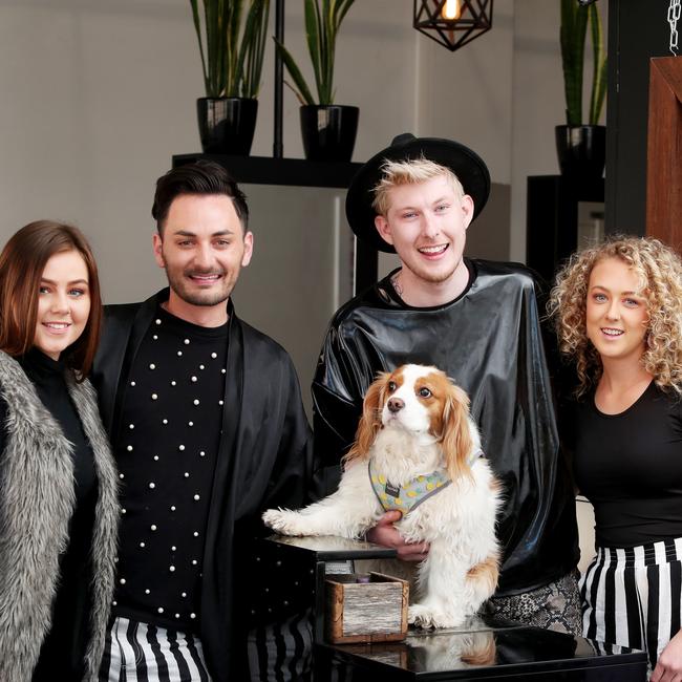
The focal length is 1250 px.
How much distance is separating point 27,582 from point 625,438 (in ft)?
4.71

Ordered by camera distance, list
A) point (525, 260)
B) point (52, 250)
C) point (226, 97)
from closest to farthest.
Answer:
point (52, 250) → point (226, 97) → point (525, 260)

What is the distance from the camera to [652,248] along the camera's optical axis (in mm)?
3117

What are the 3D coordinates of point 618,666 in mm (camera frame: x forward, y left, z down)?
(2721, -603, 708)

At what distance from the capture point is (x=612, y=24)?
383cm

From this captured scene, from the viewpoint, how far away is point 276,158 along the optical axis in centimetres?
576

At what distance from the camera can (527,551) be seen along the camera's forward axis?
3.14 meters

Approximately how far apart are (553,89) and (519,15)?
519 millimetres

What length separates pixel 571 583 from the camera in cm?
322

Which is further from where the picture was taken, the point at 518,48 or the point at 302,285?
the point at 518,48

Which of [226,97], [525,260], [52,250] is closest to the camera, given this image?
[52,250]

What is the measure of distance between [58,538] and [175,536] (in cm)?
31

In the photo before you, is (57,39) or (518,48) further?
(518,48)

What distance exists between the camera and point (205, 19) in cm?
620

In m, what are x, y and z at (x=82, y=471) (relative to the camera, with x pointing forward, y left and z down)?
(2.91, 0.60, 0.30)

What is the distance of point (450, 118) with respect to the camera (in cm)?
734

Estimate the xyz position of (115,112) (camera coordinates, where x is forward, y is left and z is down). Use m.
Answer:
(6.59, 1.18, -1.20)

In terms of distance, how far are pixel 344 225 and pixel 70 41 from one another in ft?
5.73

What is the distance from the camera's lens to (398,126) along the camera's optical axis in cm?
741

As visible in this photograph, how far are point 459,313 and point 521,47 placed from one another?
4851mm

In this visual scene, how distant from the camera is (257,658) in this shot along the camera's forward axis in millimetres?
3088

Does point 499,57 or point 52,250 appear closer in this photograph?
point 52,250

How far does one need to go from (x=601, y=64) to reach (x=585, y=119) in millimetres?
1016
